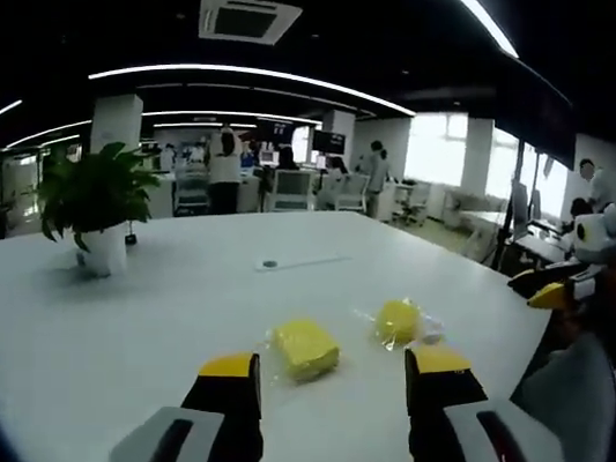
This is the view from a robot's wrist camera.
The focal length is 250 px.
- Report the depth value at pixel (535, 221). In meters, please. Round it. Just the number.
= 1.2
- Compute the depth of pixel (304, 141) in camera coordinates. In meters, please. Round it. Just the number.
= 6.6
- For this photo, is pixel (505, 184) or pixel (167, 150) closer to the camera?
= pixel (505, 184)
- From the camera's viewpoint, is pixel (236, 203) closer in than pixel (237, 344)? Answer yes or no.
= no
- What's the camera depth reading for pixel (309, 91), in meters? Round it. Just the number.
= 5.2
